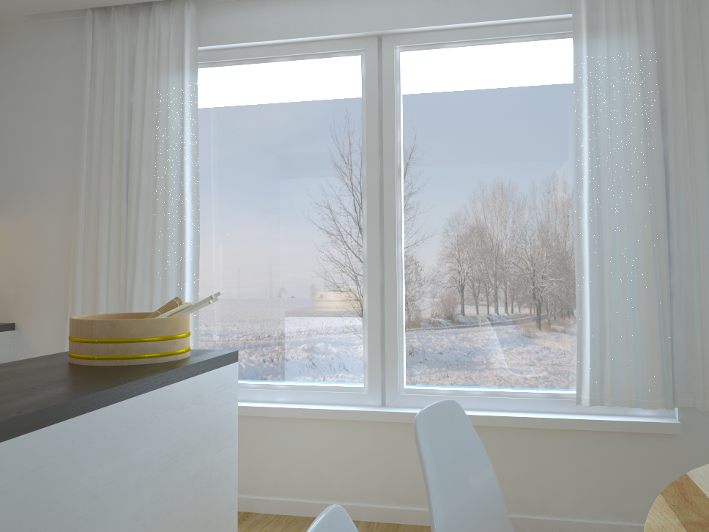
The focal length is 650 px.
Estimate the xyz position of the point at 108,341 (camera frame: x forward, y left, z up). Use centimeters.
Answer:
(197, 74, -22)

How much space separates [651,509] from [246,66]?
2.96m

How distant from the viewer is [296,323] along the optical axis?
346 cm

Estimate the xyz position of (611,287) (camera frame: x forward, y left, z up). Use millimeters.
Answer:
(2923, -1157, -97)

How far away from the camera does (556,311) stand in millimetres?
3167

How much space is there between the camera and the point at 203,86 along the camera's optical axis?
142 inches

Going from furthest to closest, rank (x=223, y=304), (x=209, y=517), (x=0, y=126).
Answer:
(x=0, y=126)
(x=223, y=304)
(x=209, y=517)

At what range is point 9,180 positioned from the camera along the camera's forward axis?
376 centimetres

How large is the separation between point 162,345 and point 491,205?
1.84 metres

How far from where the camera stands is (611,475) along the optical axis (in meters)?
3.02

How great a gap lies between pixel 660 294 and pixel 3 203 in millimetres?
3548

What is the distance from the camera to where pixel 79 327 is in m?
2.01

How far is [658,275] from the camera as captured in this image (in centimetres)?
288

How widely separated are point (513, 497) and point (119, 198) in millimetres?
2529

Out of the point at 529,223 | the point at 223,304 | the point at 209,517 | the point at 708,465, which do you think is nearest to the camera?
the point at 708,465

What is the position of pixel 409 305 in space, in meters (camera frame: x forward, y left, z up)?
(3.33, -0.28, -0.20)

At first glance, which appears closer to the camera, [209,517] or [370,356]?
[209,517]

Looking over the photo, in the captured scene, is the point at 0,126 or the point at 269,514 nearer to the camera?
the point at 269,514

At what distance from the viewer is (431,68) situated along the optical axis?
3.31 meters

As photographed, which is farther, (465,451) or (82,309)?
(82,309)

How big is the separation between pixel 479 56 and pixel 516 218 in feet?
2.79

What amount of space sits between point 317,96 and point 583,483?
7.63 ft

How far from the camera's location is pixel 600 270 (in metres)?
2.99
